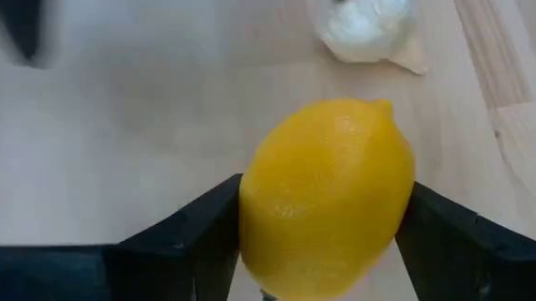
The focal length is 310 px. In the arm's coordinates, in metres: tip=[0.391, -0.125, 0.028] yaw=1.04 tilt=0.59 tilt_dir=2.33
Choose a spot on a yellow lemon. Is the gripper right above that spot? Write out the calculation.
Yellow lemon: at (323, 199)
Where the gripper would land: (321, 188)
Error right in the picture ≈ -0.008 m
Error up in the picture ≈ -0.005 m
Picture right, in the arm's axes = (cos(yaw), sin(yaw)) = (cos(1.04), sin(1.04)) = (0.506, 0.862)
Picture up, in the arm's axes = (-sin(yaw), cos(yaw)) = (-0.862, 0.506)
Move = error right × picture right + error up × picture up = -0.008 × (0.506, 0.862) + (-0.005) × (-0.862, 0.506) = (0.000, -0.009) m
New position = tip + move = (0.391, -0.125) + (0.000, -0.009) = (0.391, -0.134) m
Length of the move = √(0.000² + (-0.009)²) = 0.009 m
Lined up (within 0.02 m)? 0.009 < 0.02, so yes
